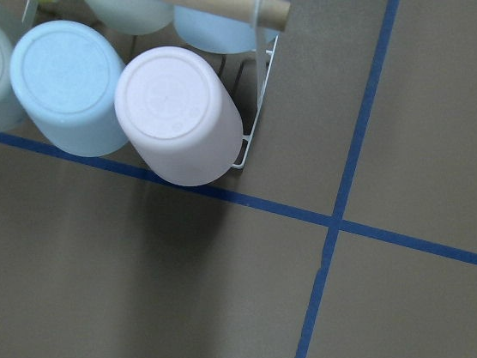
Can the hand, opened 90 millimetres, get around the cup located at (178,118)? Return a boolean.
true
From the camera, how far is the cup located at (178,118) in millimeters?
about 208 millimetres
